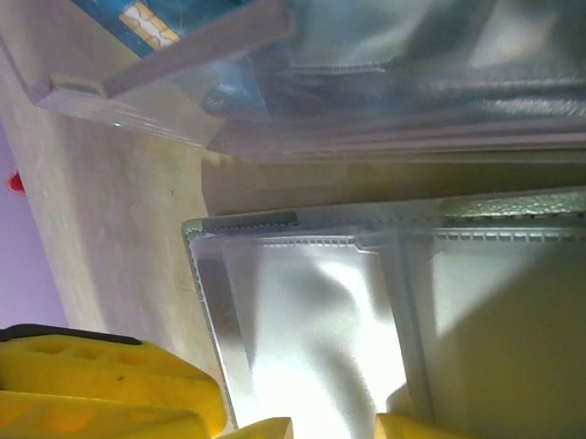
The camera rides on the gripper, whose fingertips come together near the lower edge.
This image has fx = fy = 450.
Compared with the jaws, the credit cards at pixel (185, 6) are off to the left.
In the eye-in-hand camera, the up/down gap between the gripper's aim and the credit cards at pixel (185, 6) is 7.8 cm up.
